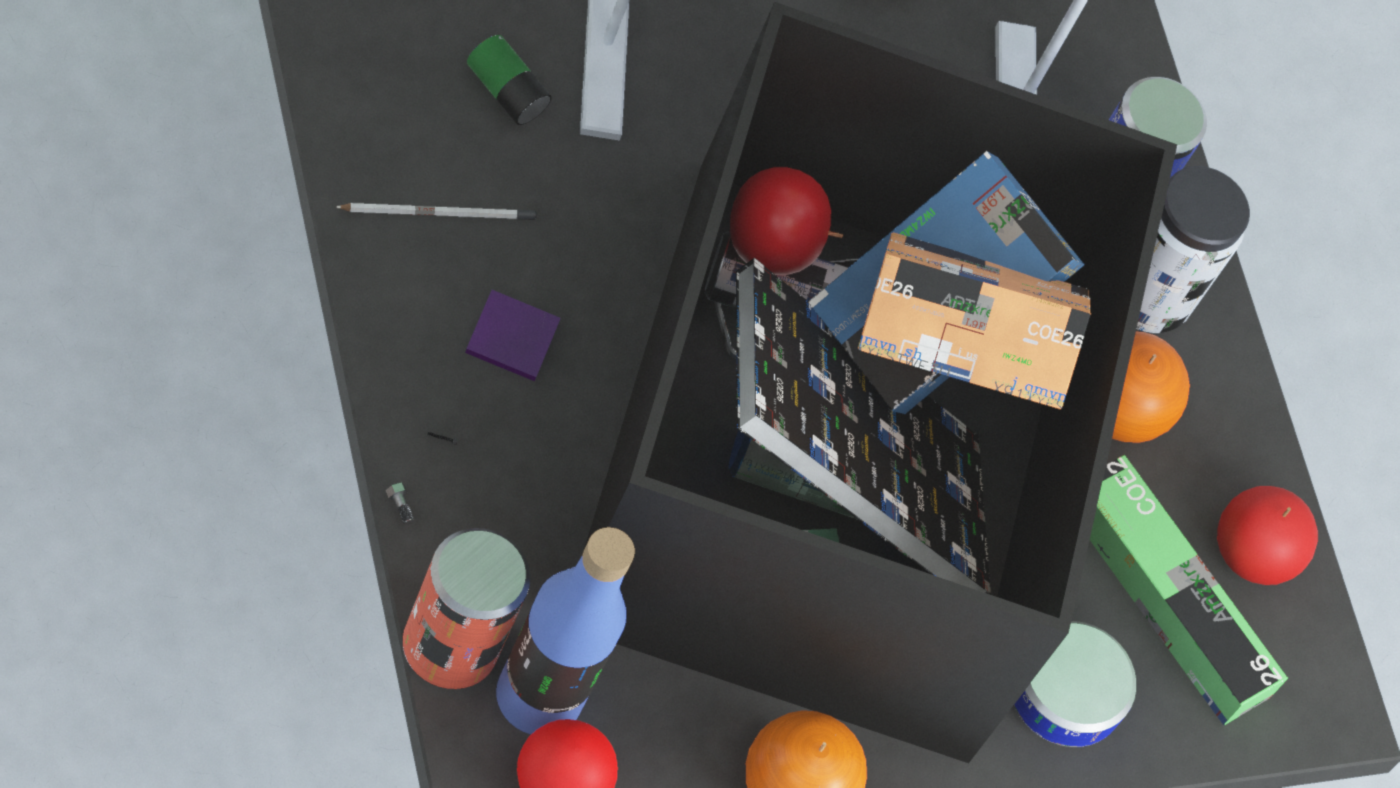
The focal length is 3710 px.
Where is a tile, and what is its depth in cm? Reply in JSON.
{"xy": [512, 335], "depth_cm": 264.8}
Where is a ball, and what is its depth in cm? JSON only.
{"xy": [567, 757], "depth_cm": 243.8}
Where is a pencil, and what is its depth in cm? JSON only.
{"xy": [440, 211], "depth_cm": 268.3}
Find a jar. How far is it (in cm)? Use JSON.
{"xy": [1192, 244], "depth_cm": 267.6}
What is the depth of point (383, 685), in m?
3.252
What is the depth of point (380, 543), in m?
2.555
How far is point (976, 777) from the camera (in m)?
2.576
